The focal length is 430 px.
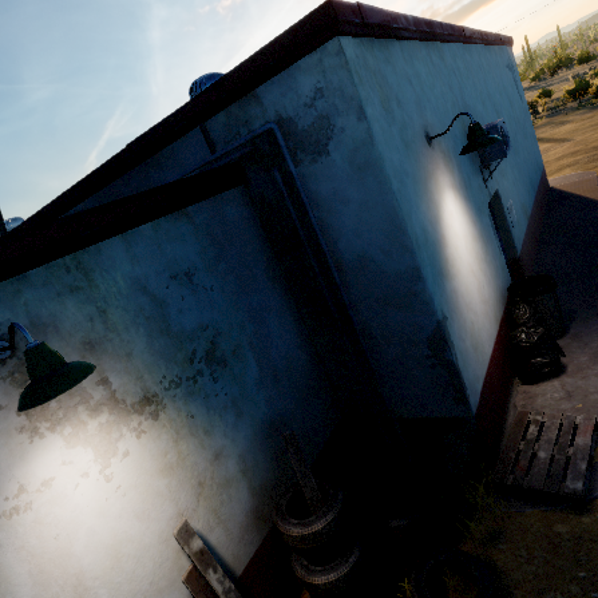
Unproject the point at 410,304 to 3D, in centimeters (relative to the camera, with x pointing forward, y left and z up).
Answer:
(451, -114, -5)

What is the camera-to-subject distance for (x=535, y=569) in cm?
387

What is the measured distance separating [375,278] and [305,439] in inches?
78.8

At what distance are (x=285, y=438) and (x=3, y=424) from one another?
7.75 feet

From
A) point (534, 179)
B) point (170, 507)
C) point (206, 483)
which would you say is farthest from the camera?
point (534, 179)

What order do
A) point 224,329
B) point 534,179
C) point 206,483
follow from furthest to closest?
point 534,179 → point 224,329 → point 206,483

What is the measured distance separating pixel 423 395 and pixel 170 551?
301 centimetres

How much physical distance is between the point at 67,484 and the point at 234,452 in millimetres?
1569

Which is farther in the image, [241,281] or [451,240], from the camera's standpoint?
[451,240]

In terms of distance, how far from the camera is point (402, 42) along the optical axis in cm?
510

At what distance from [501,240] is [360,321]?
4.76 metres

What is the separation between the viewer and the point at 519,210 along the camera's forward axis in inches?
373

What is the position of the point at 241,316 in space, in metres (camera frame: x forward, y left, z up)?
(4.46, 0.61, -0.18)

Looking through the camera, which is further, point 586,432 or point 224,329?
point 586,432

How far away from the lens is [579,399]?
5.53m

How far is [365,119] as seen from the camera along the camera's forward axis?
3894mm

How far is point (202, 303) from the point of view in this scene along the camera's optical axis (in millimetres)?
4067

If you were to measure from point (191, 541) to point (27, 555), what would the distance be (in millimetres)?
1220

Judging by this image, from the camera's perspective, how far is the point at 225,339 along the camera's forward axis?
4226 millimetres

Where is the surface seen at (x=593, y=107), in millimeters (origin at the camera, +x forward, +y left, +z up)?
(29060, -19287, 12641)

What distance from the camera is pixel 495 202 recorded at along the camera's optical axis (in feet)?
26.7

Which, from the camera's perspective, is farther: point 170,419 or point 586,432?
point 586,432

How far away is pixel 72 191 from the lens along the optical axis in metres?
6.33
